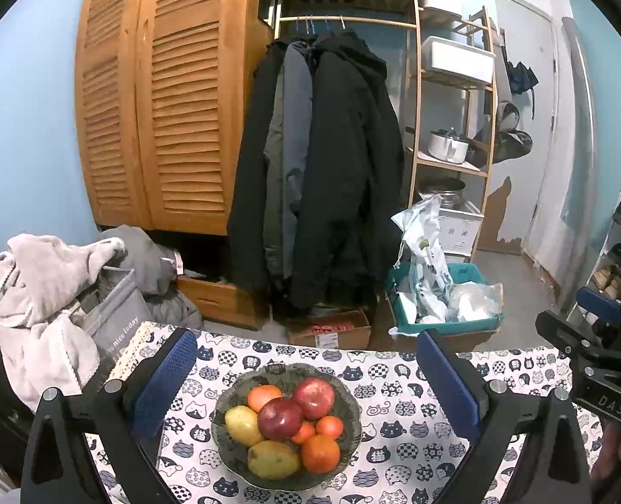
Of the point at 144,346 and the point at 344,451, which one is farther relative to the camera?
the point at 144,346

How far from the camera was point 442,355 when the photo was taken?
8.4 cm

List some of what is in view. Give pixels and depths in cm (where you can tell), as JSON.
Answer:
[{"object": "dark glass bowl", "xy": [345, 409]}, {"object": "wooden louvred wardrobe", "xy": [156, 105], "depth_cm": 61.4}, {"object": "cat-print tablecloth", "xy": [397, 445], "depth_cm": 33.1}, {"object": "cardboard box", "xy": [333, 333], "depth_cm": 83.7}]

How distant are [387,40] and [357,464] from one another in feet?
4.277

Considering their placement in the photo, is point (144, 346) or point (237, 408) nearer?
point (237, 408)

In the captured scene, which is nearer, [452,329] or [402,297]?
[452,329]

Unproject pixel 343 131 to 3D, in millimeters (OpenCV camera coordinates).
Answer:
(78, -282, 571)

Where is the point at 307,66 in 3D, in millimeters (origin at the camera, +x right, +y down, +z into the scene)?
(-6, -473, 552)

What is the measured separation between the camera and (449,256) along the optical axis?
0.871 metres

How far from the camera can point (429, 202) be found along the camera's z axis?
669 mm

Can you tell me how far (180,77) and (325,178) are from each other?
20.56 inches

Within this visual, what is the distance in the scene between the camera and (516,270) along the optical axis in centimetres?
146.0

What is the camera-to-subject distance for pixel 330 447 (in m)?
0.305

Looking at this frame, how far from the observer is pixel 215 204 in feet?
2.498

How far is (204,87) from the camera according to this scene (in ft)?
1.900

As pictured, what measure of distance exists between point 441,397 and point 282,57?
74.5cm

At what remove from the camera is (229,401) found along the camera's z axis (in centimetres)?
39.6

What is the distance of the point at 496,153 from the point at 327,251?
0.753 m
